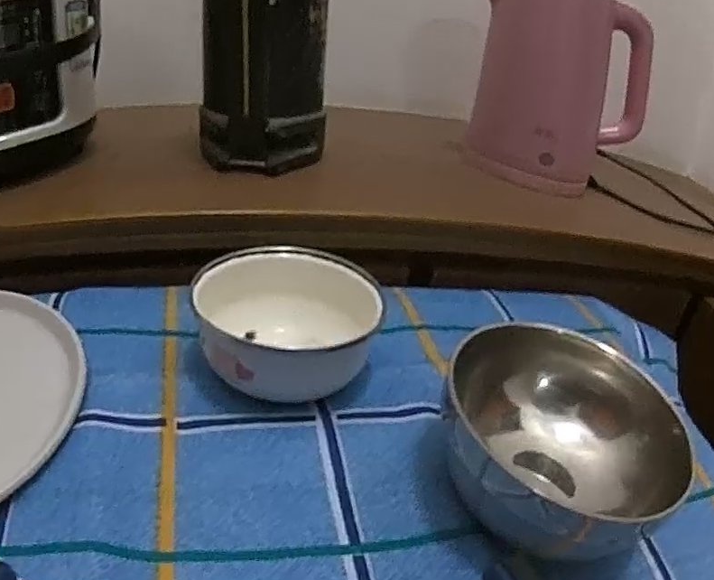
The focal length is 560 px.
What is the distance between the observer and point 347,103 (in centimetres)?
75.4

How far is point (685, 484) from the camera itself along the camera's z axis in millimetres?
199

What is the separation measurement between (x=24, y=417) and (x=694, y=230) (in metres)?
0.698

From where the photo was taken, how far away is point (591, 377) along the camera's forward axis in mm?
272

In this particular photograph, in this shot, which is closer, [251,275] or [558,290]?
[251,275]

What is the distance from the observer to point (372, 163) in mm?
519

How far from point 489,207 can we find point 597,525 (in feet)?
1.076

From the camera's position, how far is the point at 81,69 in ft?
1.375

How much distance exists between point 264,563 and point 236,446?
0.219 feet

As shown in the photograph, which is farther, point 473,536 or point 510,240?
point 510,240

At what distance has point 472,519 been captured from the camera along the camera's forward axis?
0.769 ft

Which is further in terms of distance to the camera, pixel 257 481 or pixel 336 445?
pixel 336 445

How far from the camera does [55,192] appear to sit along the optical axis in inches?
15.41

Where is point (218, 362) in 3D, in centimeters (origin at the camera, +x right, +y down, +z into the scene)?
(-6.9, 3.6, 27.0)

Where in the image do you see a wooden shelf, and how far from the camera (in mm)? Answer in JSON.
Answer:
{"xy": [173, 187], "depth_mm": 413}

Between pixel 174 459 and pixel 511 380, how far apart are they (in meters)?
0.170

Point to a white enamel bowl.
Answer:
(286, 336)

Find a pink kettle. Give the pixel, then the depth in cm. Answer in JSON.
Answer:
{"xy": [561, 79], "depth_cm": 50.0}

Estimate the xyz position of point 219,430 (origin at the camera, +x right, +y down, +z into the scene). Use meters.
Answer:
(-0.067, 0.069, 0.260)

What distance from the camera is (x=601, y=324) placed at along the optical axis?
0.415 m

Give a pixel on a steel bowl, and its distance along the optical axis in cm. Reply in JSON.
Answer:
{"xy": [570, 435], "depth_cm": 26.6}
